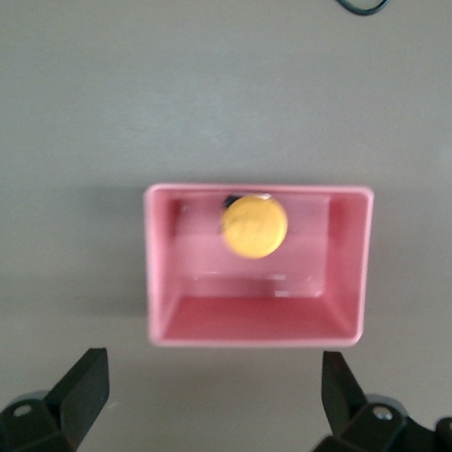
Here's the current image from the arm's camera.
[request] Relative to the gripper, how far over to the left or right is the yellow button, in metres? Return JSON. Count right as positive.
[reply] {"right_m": 0.019}
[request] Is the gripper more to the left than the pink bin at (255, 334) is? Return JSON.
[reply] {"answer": true}
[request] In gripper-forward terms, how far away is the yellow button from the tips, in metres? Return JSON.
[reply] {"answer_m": 0.067}
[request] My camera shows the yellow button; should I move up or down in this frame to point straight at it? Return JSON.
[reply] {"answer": "up"}
